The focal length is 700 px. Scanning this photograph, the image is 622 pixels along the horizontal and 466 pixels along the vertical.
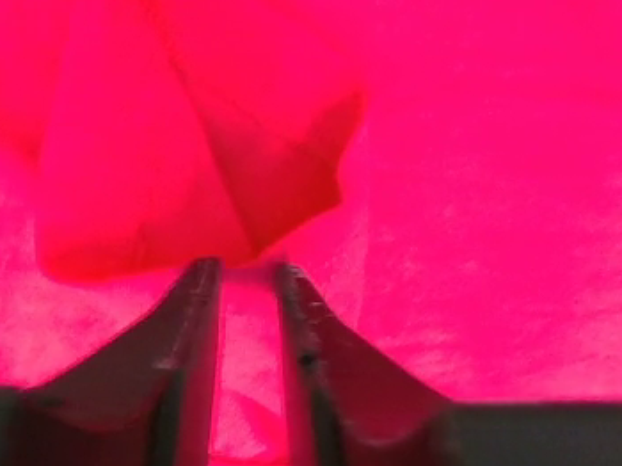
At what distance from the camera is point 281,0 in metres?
0.154

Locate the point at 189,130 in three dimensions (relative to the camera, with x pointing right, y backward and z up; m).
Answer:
(-0.029, -0.162, 0.024)

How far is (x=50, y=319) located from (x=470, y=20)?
131 millimetres

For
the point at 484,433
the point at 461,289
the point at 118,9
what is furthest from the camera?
the point at 461,289

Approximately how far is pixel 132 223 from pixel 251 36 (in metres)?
0.053

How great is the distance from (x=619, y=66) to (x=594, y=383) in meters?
0.098

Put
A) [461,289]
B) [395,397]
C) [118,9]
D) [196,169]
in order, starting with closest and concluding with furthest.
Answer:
1. [395,397]
2. [118,9]
3. [196,169]
4. [461,289]

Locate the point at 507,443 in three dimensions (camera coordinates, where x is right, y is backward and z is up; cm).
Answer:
(0.9, -3.5, -1.0)

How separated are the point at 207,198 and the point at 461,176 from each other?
0.215 ft

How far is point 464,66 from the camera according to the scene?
0.553 ft

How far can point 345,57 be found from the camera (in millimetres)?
163

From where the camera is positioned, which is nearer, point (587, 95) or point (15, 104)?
point (15, 104)

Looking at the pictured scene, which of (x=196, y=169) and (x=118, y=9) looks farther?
(x=196, y=169)

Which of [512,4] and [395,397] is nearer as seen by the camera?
[395,397]

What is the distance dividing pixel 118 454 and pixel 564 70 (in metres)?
0.153

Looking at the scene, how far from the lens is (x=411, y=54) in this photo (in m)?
0.165

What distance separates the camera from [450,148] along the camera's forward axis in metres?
0.178

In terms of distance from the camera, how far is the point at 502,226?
0.191 m

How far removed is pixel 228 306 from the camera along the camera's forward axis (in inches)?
7.05

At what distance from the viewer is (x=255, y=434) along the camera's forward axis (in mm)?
202

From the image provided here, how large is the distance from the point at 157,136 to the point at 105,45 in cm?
2.4

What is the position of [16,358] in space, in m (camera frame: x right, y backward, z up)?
(-0.081, -0.186, -0.034)

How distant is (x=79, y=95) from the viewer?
151 millimetres
